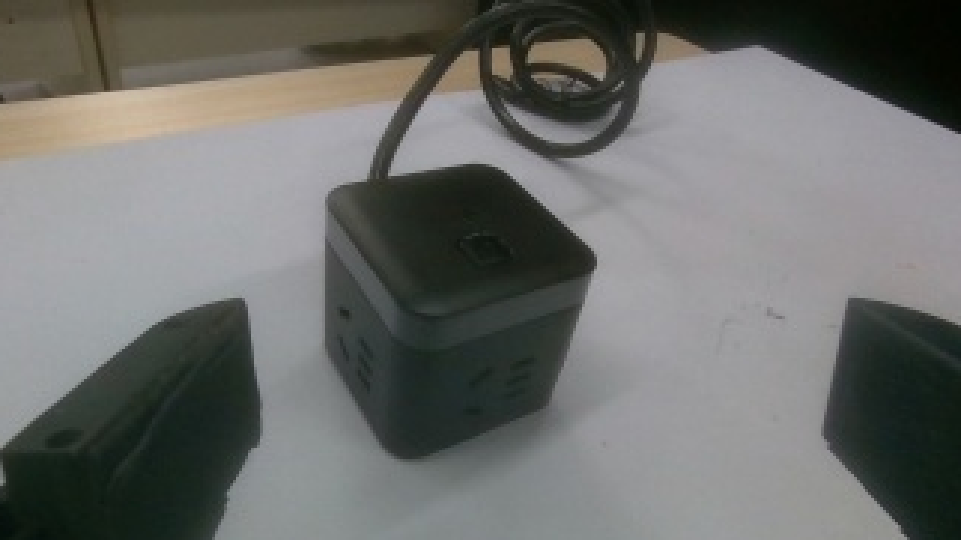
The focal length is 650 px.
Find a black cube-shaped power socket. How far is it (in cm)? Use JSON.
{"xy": [458, 267], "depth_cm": 16.1}
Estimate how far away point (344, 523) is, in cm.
16.5
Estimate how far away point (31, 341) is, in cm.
19.5
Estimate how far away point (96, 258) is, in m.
0.227
